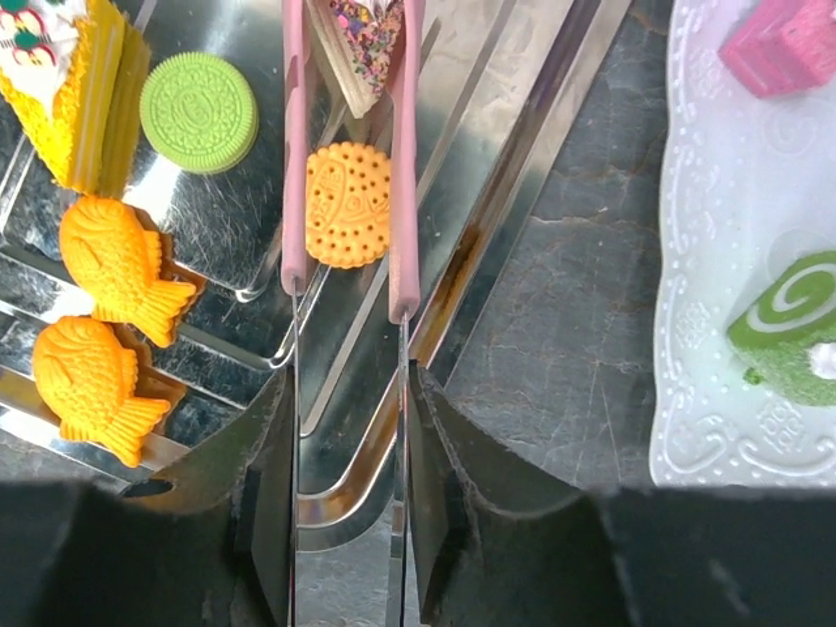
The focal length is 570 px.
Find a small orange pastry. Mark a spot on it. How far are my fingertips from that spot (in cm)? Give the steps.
Where the fingertips would meet: at (354, 379), depth ~ 15.0 cm
Small orange pastry: at (111, 248), depth ~ 21.3 cm
Ahead = object depth - fingertip depth = 21.3 - 15.0 = 6.3 cm
Right of the fingertips ~ -9.3 cm
Down from the fingertips ~ -4.2 cm
Straight-line distance = sqrt(ahead**2 + right**2 + down**2) = sqrt(6.3**2 + (-9.3)**2 + (-4.2)**2) = 12.0 cm
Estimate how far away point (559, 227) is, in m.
0.240
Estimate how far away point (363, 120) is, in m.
0.229
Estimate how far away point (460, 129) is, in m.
0.233
